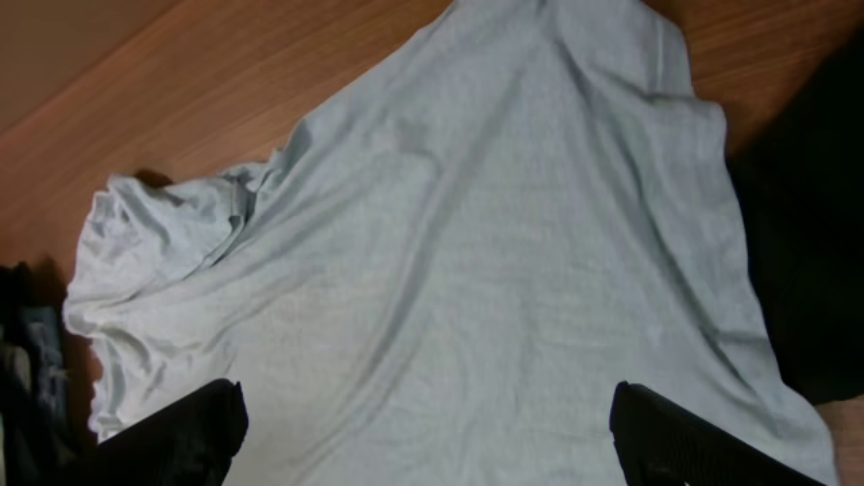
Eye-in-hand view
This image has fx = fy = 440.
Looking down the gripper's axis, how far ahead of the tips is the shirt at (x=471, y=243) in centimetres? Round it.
22cm

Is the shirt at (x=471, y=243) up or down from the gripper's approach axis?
down

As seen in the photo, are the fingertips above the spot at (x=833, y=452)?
yes

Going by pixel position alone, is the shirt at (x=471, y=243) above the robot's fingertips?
yes

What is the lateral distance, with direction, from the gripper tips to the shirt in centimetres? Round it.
3cm to the right

